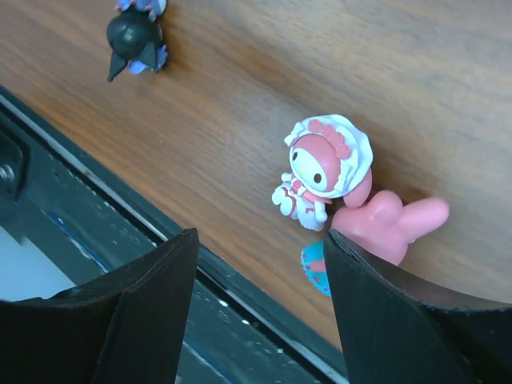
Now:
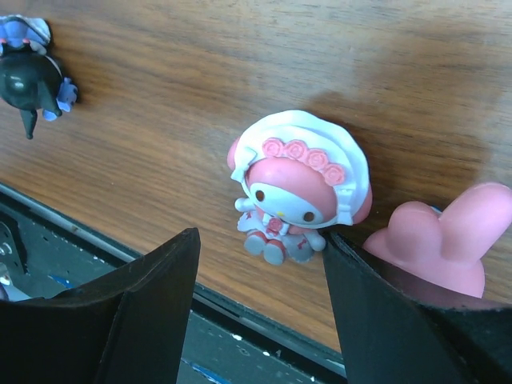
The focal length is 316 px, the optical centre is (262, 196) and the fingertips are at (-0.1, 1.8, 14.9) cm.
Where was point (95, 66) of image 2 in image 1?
[193, 46]
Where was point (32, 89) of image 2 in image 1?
[137, 44]
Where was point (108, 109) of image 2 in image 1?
[188, 81]
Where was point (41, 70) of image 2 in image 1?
[151, 32]
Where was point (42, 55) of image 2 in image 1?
[153, 22]
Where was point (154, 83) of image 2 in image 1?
[241, 75]
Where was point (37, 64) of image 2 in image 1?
[149, 27]
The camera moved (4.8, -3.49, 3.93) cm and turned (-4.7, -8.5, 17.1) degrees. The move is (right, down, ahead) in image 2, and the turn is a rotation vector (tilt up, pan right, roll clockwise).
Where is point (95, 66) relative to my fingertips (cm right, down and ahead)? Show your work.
Same point in image 1: (193, 46)
Lens distortion: small
Corrected for the turn = (193, 46) rotated by (4.7, 8.5, -17.1) degrees = (194, 39)
Disparity in x = 194 - 95 = 99 px
Pixels from centre = 194 - 262 = -68 px
Depth = (focal length * move right - pixels from centre * move ahead) / disparity = (316 * 4.8 - (-68) * 3.93) / 99 = (1516.8 - (-267.24)) / 99 = 1784.04 / 99 = 18.0 cm
Right of the camera: about -9.6 cm
Down from the camera: about -7.6 cm
From the fingertips = (right, down, depth) - fingertips = (-9.6, -7.6, 18.0) - (-0.1, 1.8, 14.9) = (-9.5, -9.4, 3.1) cm
Between the fingers? no
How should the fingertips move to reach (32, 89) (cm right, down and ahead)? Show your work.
Same point in image 1: (137, 44)
Lens distortion: small
Corrected for the turn = (137, 44) rotated by (4.7, 8.5, -17.1) degrees = (143, 57)
Disparity in x = 143 - 32 = 111 px
Pixels from centre = 143 - 262 = -119 px
Depth = (focal length * move right - pixels from centre * move ahead) / disparity = (316 * 4.8 - (-119) * 3.93) / 111 = (1516.8 - (-467.67)) / 111 = 1984.47 / 111 = 17.9 cm
Right of the camera: about -13.2 cm
Down from the camera: about -6.2 cm
From the fingertips = (right, down, depth) - fingertips = (-13.2, -6.2, 17.9) - (-0.1, 1.8, 14.9) = (-13.1, -8.0, 3.0) cm
Between the fingers? no
